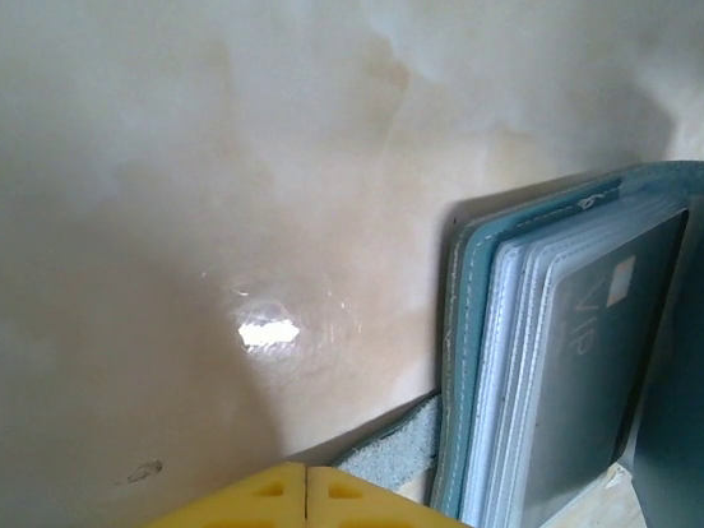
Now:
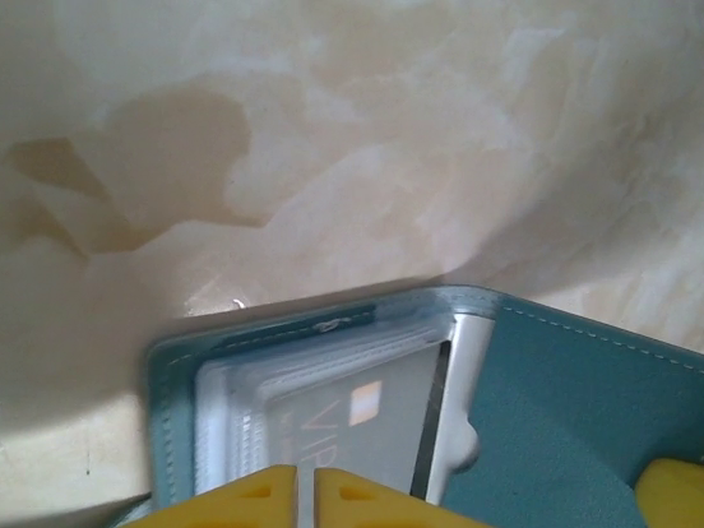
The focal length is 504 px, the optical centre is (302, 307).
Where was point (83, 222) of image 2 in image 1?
out of view
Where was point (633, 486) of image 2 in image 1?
out of view
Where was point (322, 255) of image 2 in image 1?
[656, 45]
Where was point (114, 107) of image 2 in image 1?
out of view
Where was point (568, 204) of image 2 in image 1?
out of view
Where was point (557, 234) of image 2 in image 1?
out of view
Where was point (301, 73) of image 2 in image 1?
out of view
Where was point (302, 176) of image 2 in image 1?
out of view
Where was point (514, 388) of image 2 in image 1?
out of view
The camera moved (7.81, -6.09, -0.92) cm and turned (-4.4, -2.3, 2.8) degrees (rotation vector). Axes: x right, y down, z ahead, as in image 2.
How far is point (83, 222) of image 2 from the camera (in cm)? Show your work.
Same point in image 1: out of view, so can't triangulate
Depth by eye ≈ 8.5 cm
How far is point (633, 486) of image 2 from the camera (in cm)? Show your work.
Same point in image 1: out of view, so can't triangulate
Depth by eye ≈ 12.8 cm
